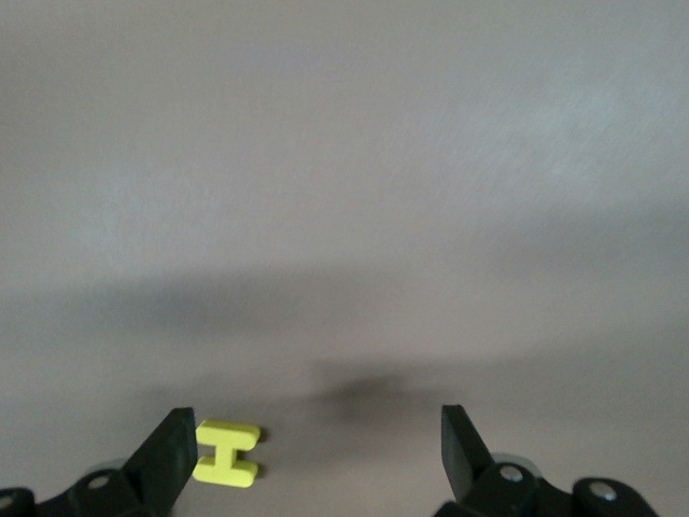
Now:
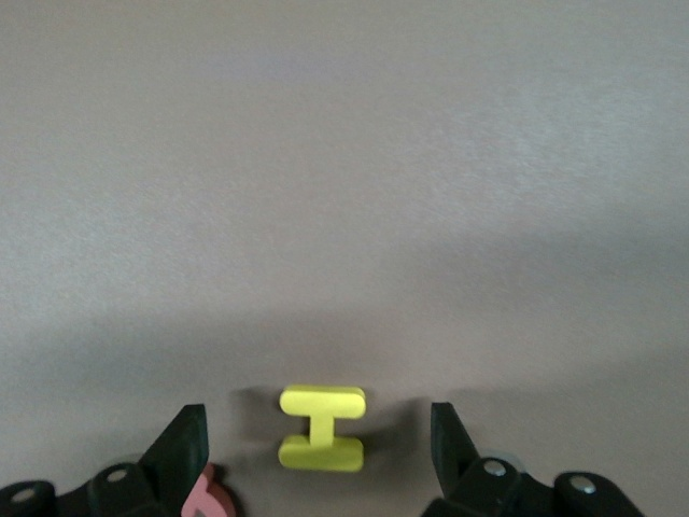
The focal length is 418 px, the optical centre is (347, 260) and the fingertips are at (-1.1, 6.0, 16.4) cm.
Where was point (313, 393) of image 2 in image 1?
[220, 429]
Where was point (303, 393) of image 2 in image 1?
[212, 429]
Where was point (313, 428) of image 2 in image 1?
[218, 454]
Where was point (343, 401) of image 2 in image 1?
[241, 437]
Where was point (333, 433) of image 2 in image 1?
[231, 459]
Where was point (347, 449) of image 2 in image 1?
[241, 471]
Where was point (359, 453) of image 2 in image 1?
[249, 475]
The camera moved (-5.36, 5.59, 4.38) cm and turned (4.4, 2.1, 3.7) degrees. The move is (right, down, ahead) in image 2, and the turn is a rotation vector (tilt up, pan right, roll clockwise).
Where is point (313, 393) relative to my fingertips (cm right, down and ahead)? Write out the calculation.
Match in image 1: (220, 429)
Lens distortion: small
With the camera's turn undone = (220, 429) rotated by (-4.4, -2.1, -3.7) degrees = (211, 479)
Shift in x = 211 − 313 = -102 px
Pixels from centre = 211 − 347 = -136 px
Depth = (focal length × move right − pixels from centre × move ahead) ÷ shift = (418 × (-5.36) − (-136) × 4.38) ÷ (-102) = (-2240.48 − (-595.68)) ÷ (-102) = -1644.8 ÷ (-102) = 16.1 cm
Right of the camera = (x − centre x) × depth ÷ focal length = (313 − 347) × 16.1 ÷ 418 = -1.3 cm
Down from the camera = (y − centre y) × depth ÷ focal length = (393 − 260) × 16.1 ÷ 418 = 5.1 cm
Offset = (right, down, depth) − fingertips = (-1.3, 5.1, 16.1) − (-1.1, 6.0, 16.4) = (-0.2, -0.9, -0.3) cm
If I closed now, would that point be between the fingertips? yes
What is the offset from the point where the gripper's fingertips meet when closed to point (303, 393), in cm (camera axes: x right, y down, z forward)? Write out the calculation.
Match in image 1: (212, 429)
Lens distortion: small
With the camera's turn undone = (212, 429) rotated by (-4.4, -2.1, -3.7) degrees = (202, 479)
Shift in x = 202 − 303 = -101 px
Pixels from centre = 202 − 347 = -145 px
Depth = (focal length × move right − pixels from centre × move ahead) ÷ shift = (418 × (-5.36) − (-145) × 4.38) ÷ (-101) = (-2240.48 − (-635.1)) ÷ (-101) = -1605.38 ÷ (-101) = 15.9 cm
Right of the camera = (x − centre x) × depth ÷ focal length = (303 − 347) × 15.9 ÷ 418 = -1.7 cm
Down from the camera = (y − centre y) × depth ÷ focal length = (393 − 260) × 15.9 ÷ 418 = 5.1 cm
Offset = (right, down, depth) − fingertips = (-1.7, 5.1, 15.9) − (-1.1, 6.0, 16.4) = (-0.6, -0.9, -0.5) cm
If I closed now, would that point be between the fingertips? yes
